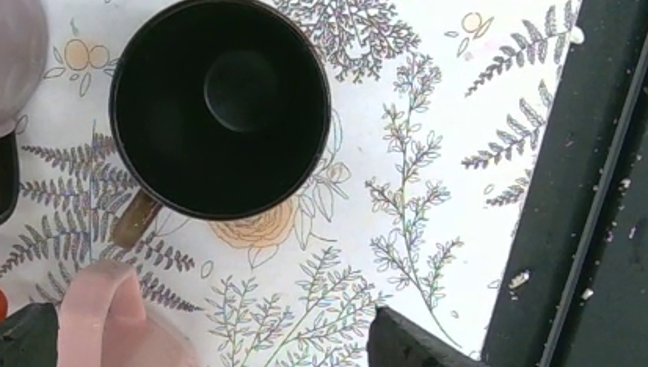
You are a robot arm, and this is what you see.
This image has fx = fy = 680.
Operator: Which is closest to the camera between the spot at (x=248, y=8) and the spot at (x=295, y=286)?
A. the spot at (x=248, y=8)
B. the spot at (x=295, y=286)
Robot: A. the spot at (x=248, y=8)
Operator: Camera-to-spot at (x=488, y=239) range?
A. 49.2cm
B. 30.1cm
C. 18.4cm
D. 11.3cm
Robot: B. 30.1cm
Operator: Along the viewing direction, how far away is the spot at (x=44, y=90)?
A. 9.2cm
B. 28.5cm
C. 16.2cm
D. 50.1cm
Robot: B. 28.5cm
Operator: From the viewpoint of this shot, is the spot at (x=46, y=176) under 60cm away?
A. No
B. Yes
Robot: B. Yes
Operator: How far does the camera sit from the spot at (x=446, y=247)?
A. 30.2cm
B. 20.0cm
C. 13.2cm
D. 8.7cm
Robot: A. 30.2cm
